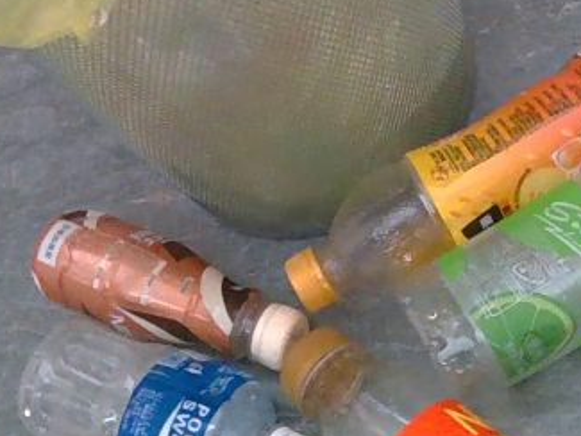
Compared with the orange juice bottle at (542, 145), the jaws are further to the left in the image.
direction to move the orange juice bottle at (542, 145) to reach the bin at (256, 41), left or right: left
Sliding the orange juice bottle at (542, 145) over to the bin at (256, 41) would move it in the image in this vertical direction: up.
